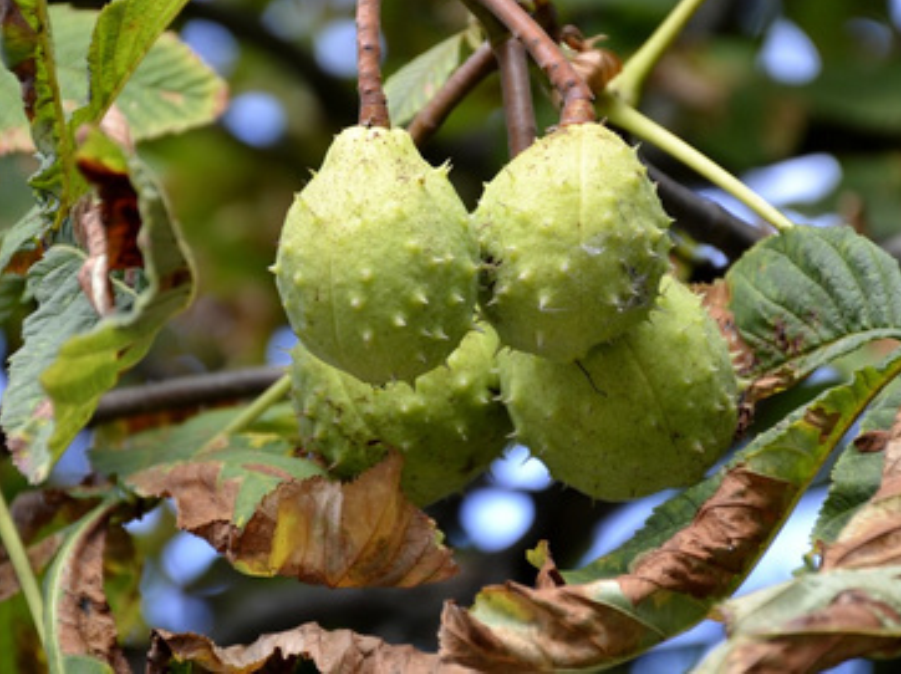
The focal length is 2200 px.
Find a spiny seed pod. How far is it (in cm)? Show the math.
Position in the image: (379, 259)
Opposite edges: (367, 128), (387, 381)
Apparent size = √((387 - 367)² + (381 - 128)²) = 254 px
Real size ≈ 5.2 cm
Distance from the camera = focal length · real size / apparent size = 2200 · 5.2 / 254 = 45.0 cm
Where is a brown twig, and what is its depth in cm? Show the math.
Position in the image: (516, 95)
Opposite edges: (508, 38), (523, 150)
Apparent size = √((523 - 508)² + (150 - 38)²) = 113 px
Real size ≈ 2.6 cm
Distance from the camera = focal length · real size / apparent size = 2200 · 2.6 / 113 = 50.6 cm
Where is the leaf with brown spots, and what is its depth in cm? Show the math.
Position in the image: (282, 503)
Opposite edges: (95, 451), (454, 568)
Apparent size = √((454 - 95)² + (568 - 451)²) = 378 px
Real size ≈ 8.3 cm
Distance from the camera = focal length · real size / apparent size = 2200 · 8.3 / 378 = 48.3 cm
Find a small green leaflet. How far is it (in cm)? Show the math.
Position in the image: (88, 337)
Opposite edges: (13, 456), (168, 210)
Apparent size = √((168 - 13)² + (456 - 210)²) = 291 px
Real size ≈ 5.6 cm
Distance from the camera = focal length · real size / apparent size = 2200 · 5.6 / 291 = 42.3 cm
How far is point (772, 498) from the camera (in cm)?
44.6
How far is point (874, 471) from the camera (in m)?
0.442
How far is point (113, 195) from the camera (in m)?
0.433
